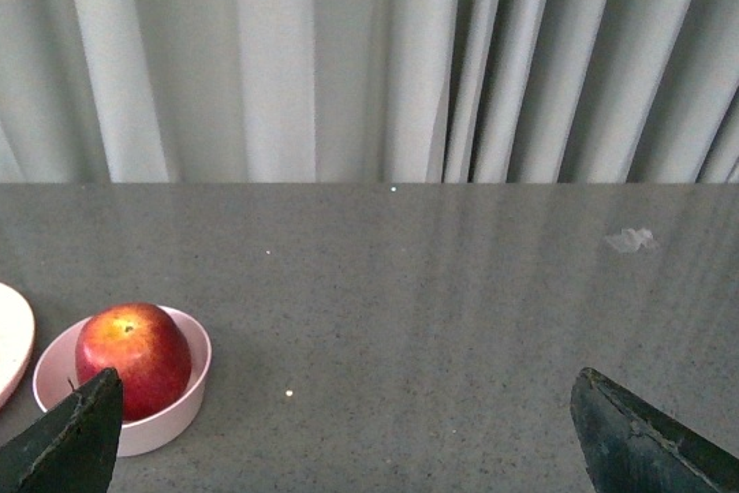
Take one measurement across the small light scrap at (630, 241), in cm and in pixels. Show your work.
Actual span ≈ 5.7 cm
Opposite edges: (604, 241), (654, 241)
Span in pixels = 654 − 604 = 50 px
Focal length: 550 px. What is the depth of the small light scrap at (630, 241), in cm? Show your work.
Distance from the camera = focal length × actual span / span in pixels = 550 × 5.7 / 50 = 62.7 cm
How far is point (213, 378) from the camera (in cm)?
42.2
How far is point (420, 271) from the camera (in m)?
0.551
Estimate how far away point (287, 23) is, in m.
0.604
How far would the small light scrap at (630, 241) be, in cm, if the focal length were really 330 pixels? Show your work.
Distance from the camera = focal length × actual span / span in pixels = 330 × 5.7 / 50 = 37.6 cm
